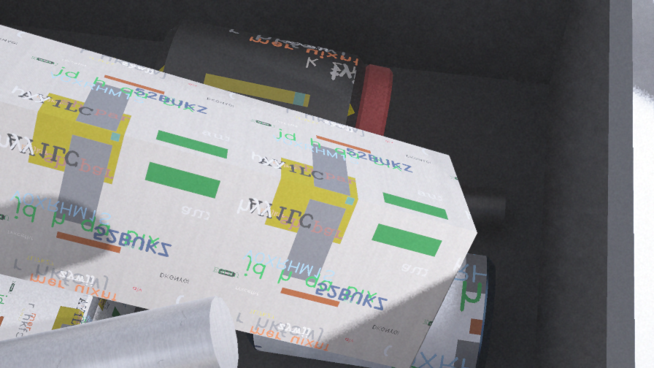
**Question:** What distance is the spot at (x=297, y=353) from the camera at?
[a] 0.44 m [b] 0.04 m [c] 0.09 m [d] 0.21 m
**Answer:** [a]

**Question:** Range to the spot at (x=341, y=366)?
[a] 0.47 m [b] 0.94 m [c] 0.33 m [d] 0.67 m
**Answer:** [a]

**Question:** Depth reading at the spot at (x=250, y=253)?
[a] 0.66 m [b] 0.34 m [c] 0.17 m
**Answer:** [b]

